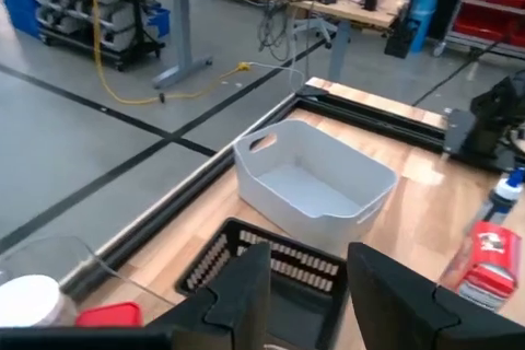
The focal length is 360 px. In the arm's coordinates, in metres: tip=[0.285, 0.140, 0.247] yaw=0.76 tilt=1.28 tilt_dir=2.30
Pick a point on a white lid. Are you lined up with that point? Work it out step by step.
White lid: at (24, 304)
Spot straight below the gripper: below the picture
Error right in the picture ≈ -0.168 m
Error up in the picture ≈ 0.070 m
Picture right, in the arm's axes = (cos(yaw), sin(yaw)) = (cos(0.76), sin(0.76)) = (0.725, 0.689)
Picture up, in the arm's axes = (-sin(yaw), cos(yaw)) = (-0.689, 0.725)
Move = error right × picture right + error up × picture up = -0.168 × (0.725, 0.689) + 0.070 × (-0.689, 0.725) = (-0.170, -0.065) m
New position = tip + move = (0.285, 0.140) + (-0.170, -0.065) = (0.115, 0.075) m
Length of the move = √((-0.170)² + (-0.065)²) = 0.182 m
Lined up (within 0.02 m)? 0.182 ≥ 0.02, so no
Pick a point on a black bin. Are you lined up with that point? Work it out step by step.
Black bin: at (308, 271)
Spot straight below the gripper: below the picture
Error right in the picture ≈ 0.047 m
Error up in the picture ≈ 0.193 m
Picture right, in the arm's axes = (cos(yaw), sin(yaw)) = (cos(0.76), sin(0.76)) = (0.725, 0.689)
Picture up, in the arm's axes = (-sin(yaw), cos(yaw)) = (-0.689, 0.725)
Move = error right × picture right + error up × picture up = 0.047 × (0.725, 0.689) + 0.193 × (-0.689, 0.725) = (-0.099, 0.172) m
New position = tip + move = (0.285, 0.140) + (-0.099, 0.172) = (0.186, 0.312) m
Length of the move = √((-0.099)² + 0.172²) = 0.198 m
Lined up (within 0.02 m)? 0.198 ≥ 0.02, so no
